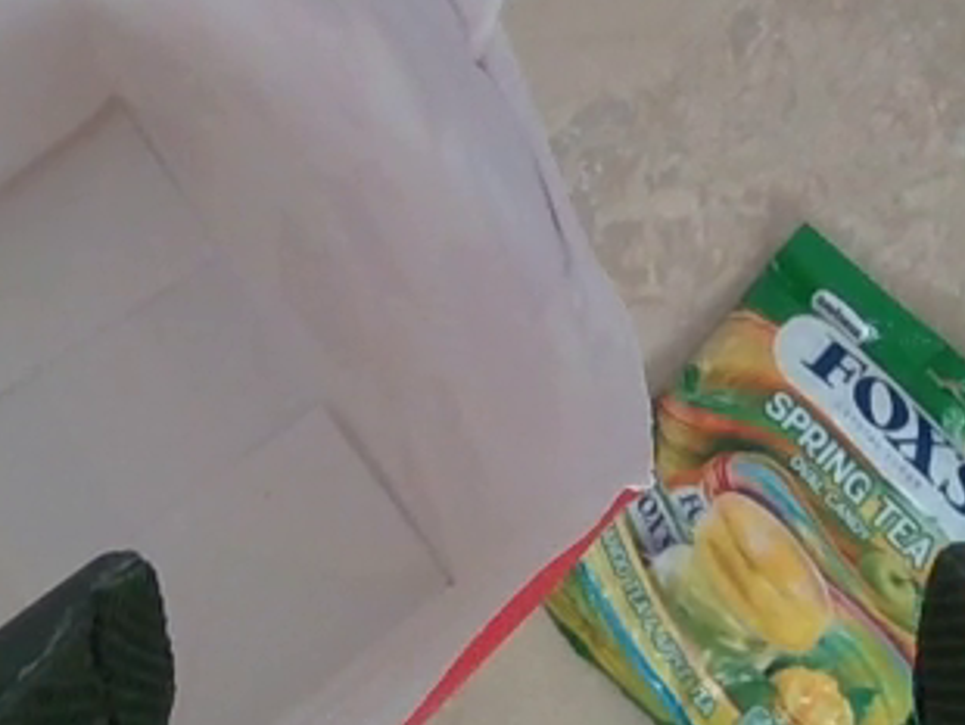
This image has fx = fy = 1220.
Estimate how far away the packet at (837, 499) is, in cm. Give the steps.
True span ≈ 16.1 cm
Edges: (659, 721), (954, 355)
Span in the image = √((954 − 659)² + (721 − 355)²) = 470 px
Depth = focal length × true span / span in the image = 1220 × 16.1 / 470 = 41.8 cm
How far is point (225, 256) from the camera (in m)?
0.422
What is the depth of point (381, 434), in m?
0.405
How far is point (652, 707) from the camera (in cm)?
38.2
